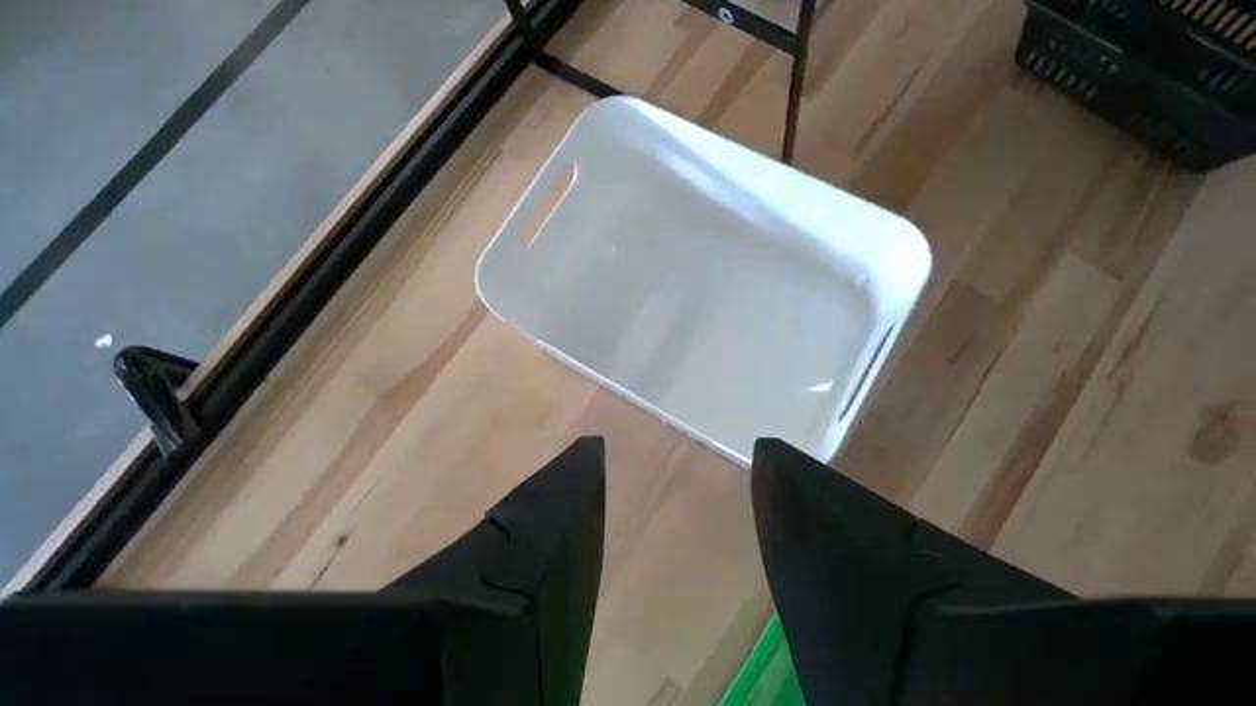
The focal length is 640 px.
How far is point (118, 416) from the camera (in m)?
1.421
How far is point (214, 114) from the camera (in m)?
1.633
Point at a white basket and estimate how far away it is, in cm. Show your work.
Pixel: (701, 277)
Opposite edges: (632, 400), (769, 160)
Span in the image = √((769 - 632)² + (400 - 160)²) = 276 px
Actual span ≈ 15.4 cm
Depth = focal length × actual span / span in the image = 640 × 15.4 / 276 = 35.7 cm
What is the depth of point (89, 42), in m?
1.756
